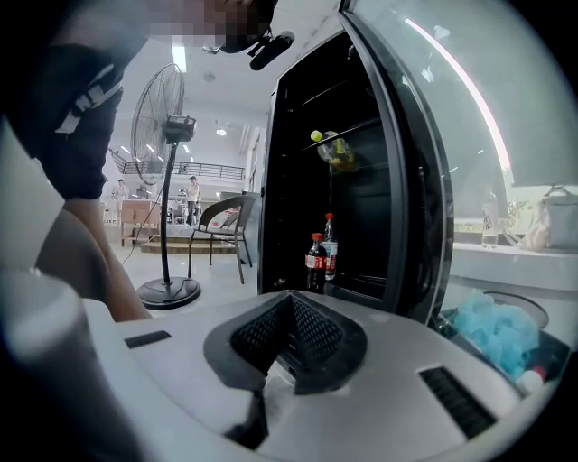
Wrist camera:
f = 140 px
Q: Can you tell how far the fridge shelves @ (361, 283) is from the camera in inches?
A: 16.2 inches
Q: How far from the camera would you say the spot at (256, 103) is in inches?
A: 92.4 inches
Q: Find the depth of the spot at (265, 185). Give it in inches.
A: 15.2 inches
